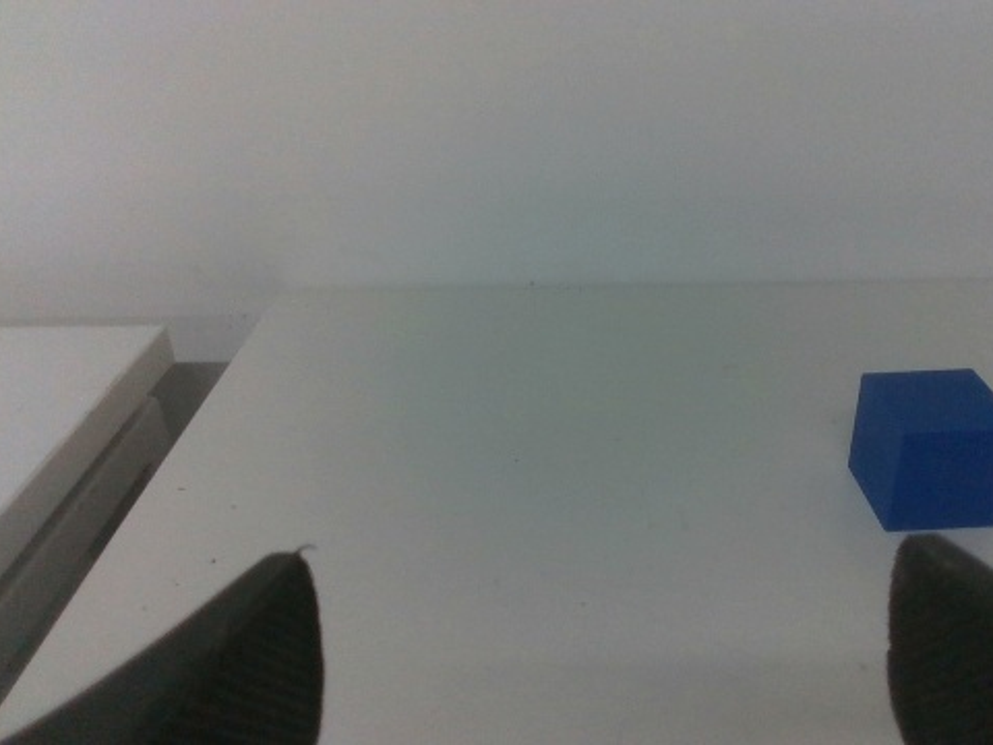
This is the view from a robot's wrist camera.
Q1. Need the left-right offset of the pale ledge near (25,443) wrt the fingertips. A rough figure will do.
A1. 28 cm left

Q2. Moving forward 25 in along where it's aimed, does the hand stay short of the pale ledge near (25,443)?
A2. nope

